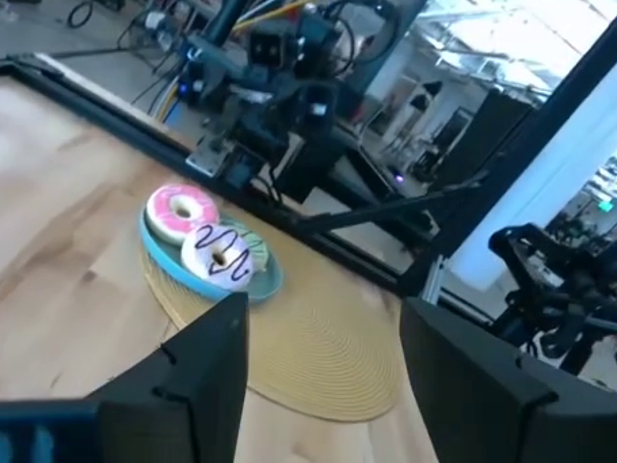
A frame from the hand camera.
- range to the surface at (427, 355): 9.2 cm
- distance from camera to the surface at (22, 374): 27.0 cm
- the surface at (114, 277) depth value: 39.6 cm
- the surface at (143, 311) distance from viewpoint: 38.3 cm
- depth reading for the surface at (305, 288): 61.0 cm
